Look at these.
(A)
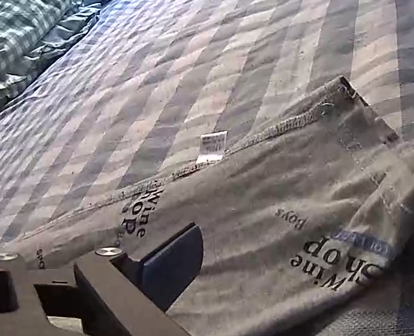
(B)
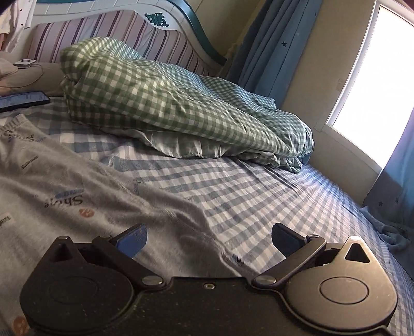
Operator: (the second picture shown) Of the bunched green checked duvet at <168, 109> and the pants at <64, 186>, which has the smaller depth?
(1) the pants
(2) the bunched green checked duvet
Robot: (1)
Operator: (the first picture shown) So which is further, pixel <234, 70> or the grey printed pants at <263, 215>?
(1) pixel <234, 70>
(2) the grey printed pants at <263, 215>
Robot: (1)
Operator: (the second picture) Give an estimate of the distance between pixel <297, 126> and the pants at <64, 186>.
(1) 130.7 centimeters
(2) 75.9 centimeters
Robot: (2)
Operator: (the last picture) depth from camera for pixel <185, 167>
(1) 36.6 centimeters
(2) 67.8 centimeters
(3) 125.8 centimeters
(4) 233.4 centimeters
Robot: (1)
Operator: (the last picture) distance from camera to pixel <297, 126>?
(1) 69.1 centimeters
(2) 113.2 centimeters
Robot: (1)
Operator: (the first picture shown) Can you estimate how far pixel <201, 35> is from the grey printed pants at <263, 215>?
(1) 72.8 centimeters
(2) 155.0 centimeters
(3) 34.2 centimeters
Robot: (3)
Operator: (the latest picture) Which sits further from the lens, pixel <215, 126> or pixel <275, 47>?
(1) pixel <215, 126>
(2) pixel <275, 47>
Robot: (2)
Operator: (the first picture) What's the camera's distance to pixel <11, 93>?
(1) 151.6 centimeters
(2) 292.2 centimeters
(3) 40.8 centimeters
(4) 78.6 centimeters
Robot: (4)
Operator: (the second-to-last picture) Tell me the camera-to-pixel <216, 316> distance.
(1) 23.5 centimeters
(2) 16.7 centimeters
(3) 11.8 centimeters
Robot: (2)
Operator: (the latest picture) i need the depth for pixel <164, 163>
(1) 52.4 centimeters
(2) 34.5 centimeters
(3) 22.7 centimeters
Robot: (2)
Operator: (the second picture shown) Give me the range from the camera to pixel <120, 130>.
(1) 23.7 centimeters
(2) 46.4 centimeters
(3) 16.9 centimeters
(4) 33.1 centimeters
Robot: (4)
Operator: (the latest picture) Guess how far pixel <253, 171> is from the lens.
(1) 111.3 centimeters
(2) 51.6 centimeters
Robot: (2)
